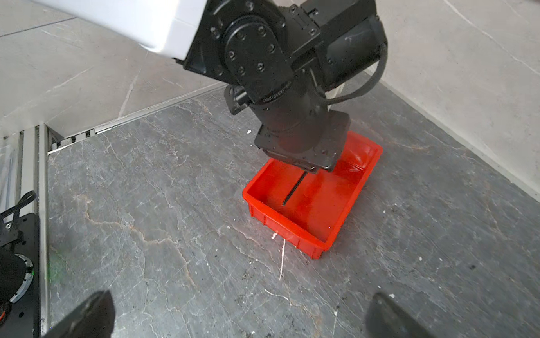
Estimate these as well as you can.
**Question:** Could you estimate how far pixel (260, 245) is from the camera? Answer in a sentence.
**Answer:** Along the camera's viewing axis, pixel (260, 245) is 15.6 in out.

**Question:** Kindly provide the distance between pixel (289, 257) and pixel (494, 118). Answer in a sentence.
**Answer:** The estimated distance from pixel (494, 118) to pixel (289, 257) is 16.8 in.

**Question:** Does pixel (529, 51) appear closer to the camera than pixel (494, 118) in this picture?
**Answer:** yes

